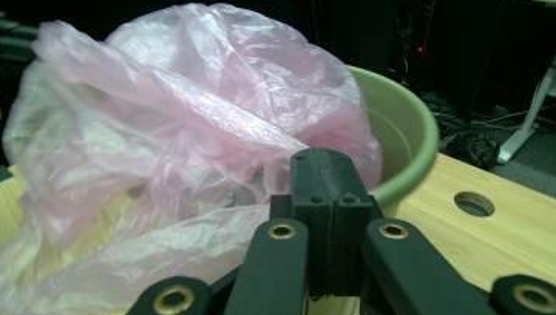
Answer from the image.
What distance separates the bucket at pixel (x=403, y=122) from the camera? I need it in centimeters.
It's about 26.0 cm away.
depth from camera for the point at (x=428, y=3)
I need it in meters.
1.847 m.
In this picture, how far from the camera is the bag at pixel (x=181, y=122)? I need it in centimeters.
About 14.8 cm from the camera.
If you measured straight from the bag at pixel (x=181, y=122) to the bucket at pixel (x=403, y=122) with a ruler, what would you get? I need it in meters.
That's roughly 0.181 m.
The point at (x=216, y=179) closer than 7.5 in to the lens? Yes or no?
Yes.
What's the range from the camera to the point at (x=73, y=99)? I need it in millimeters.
The depth is 162 mm.
